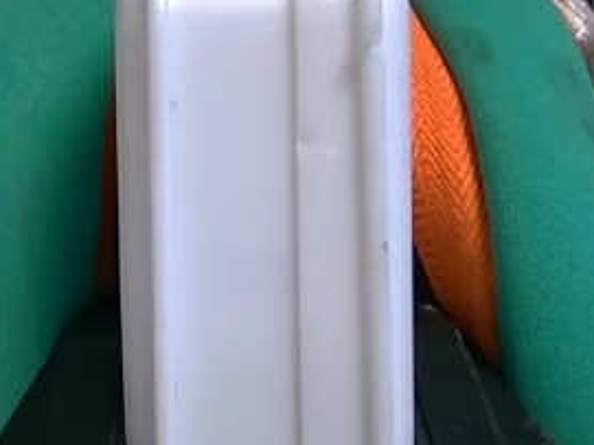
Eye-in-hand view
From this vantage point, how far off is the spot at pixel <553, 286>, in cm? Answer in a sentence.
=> The z-distance from the camera to the spot at pixel <553, 286> is 10.5 cm.
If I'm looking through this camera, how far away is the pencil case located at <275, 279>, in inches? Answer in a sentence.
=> The camera is separated from the pencil case located at <275, 279> by 3.2 in.
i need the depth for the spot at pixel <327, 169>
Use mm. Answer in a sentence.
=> The distance between the lens and the spot at pixel <327, 169> is 84 mm.
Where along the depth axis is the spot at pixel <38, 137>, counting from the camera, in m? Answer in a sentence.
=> In camera coordinates, the spot at pixel <38, 137> has a depth of 0.110 m.
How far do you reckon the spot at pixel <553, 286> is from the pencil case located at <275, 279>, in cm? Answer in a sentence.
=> As the crow flies, the spot at pixel <553, 286> to the pencil case located at <275, 279> is 3.9 cm.
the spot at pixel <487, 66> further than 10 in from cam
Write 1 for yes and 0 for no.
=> 0
